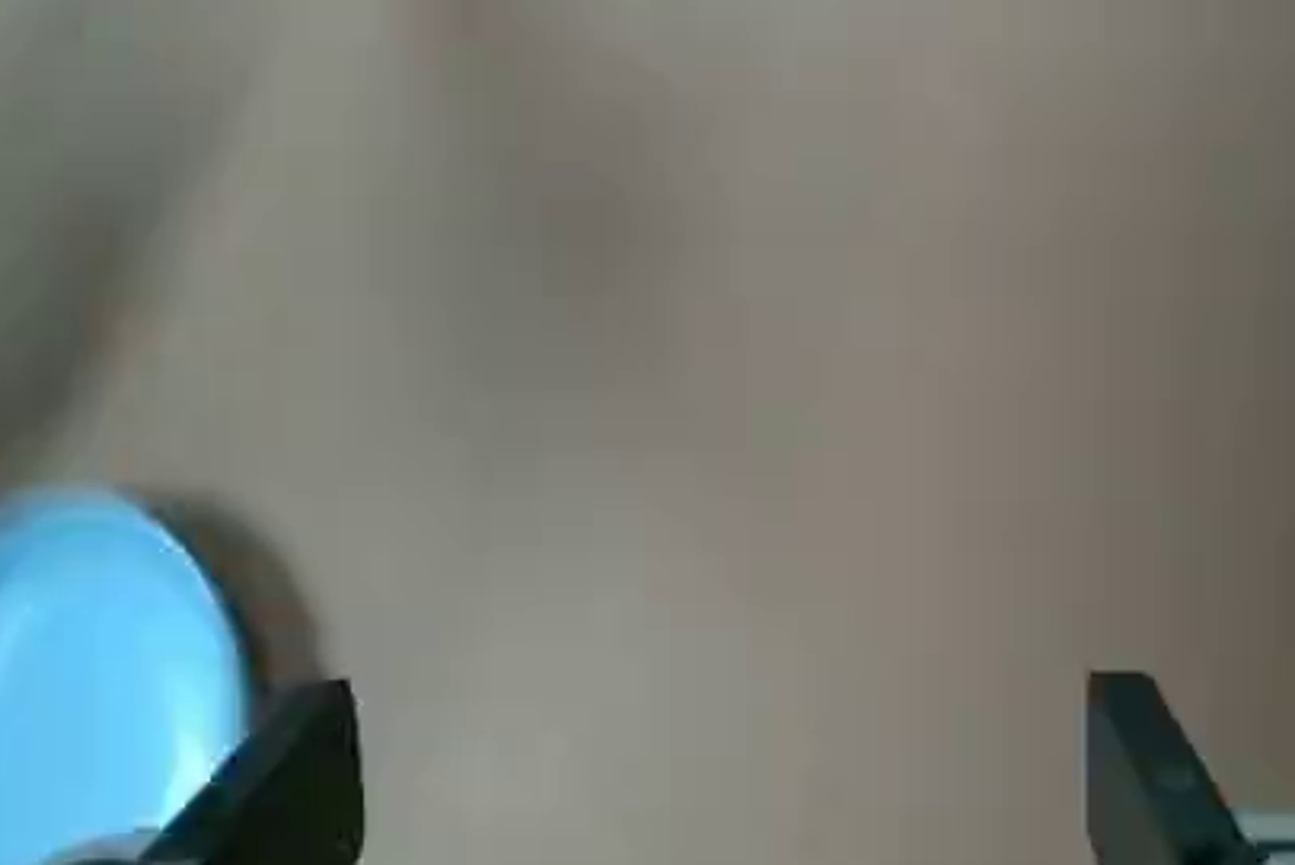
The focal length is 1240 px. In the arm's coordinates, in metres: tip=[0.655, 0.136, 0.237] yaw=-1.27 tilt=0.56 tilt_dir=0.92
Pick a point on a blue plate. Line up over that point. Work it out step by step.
Blue plate: at (43, 707)
Where the gripper would land: (1047, 675)
Gap right in the picture ≈ -0.378 m
Gap up in the picture ≈ -0.010 m
Picture right, in the arm's axes = (cos(yaw), sin(yaw)) = (cos(-1.27), sin(-1.27)) = (0.296, -0.955)
Picture up, in the arm's axes = (-sin(yaw), cos(yaw)) = (0.955, 0.296)
Move = gap right × picture right + gap up × picture up = -0.378 × (0.296, -0.955) + (-0.010) × (0.955, 0.296) = (-0.121, 0.358) m
Target = tip + move = (0.655, 0.136) + (-0.121, 0.358) = (0.534, 0.494) m
Length of the move = √((-0.121)² + 0.358²) = 0.378 m
Lined up before the move (within 0.02 m)? 0.378 ≥ 0.02, so no
